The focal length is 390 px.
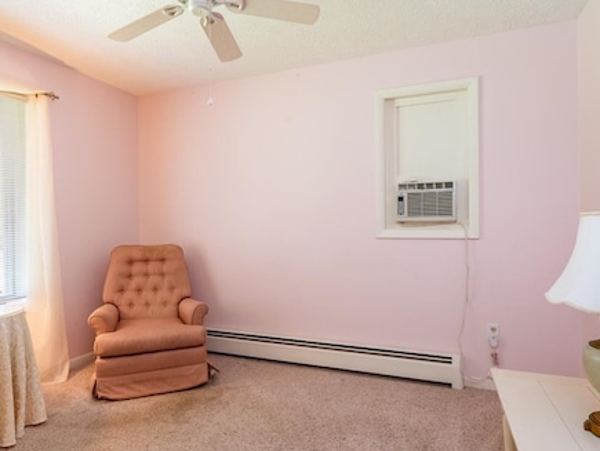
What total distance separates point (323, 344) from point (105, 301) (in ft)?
5.63

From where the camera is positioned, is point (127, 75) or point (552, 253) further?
point (127, 75)

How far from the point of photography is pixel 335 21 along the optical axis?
243 cm

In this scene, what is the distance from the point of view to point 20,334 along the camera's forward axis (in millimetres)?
2014

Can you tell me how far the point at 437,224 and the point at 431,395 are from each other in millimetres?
1164

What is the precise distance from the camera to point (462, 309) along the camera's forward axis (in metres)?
2.76

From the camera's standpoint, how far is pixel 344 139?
3047 millimetres

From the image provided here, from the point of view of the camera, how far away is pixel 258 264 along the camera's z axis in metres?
3.34

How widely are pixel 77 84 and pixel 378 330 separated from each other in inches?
122

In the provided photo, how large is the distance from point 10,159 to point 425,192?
3.00 meters

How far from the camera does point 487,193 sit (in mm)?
2704

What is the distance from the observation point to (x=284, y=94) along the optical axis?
3.21m

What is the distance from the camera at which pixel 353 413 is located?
91.4 inches

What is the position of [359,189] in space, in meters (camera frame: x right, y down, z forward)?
(0.45, -0.28, 3.01)

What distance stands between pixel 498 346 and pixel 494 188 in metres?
1.06

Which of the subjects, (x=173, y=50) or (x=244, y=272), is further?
(x=244, y=272)

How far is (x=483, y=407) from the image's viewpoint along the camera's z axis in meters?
2.39

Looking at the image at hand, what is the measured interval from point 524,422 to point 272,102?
273cm

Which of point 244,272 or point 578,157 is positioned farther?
point 244,272

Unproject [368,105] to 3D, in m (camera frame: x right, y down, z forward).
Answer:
(0.51, -0.91, 2.97)

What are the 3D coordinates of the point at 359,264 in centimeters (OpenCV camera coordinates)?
(45, 29, 303)
